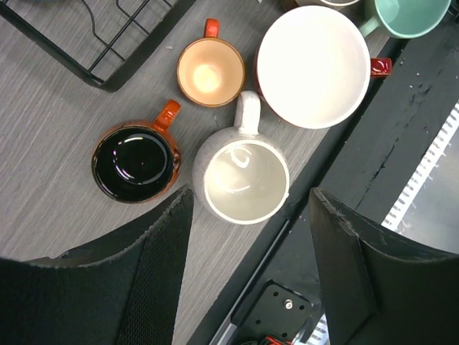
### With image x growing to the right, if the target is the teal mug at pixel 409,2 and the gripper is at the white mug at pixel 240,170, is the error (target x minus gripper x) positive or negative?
positive

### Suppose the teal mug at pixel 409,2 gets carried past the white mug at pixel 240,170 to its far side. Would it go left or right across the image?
left

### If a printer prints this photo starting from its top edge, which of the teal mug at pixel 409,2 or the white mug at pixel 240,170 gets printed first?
the teal mug

